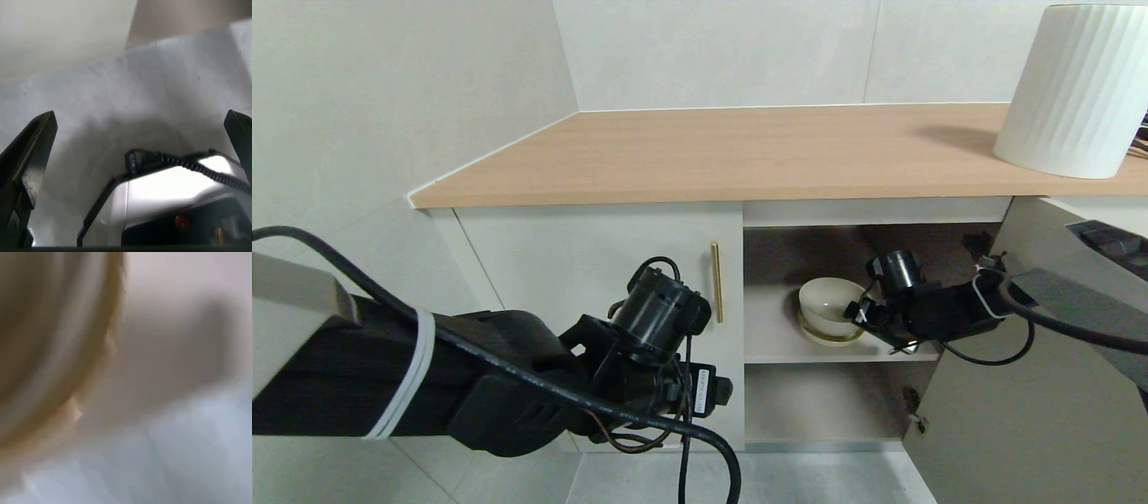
Q1. i need the depth for the point at column 156, row 436
I need it in mm.
A1. 570

Q2. What's the as-the-crow-flies distance from the point at column 138, row 310 to the point at column 221, row 440 in mm?
A2. 398

Q3. Give me the depth of the point at column 154, row 473. I need it in mm.
A3. 571

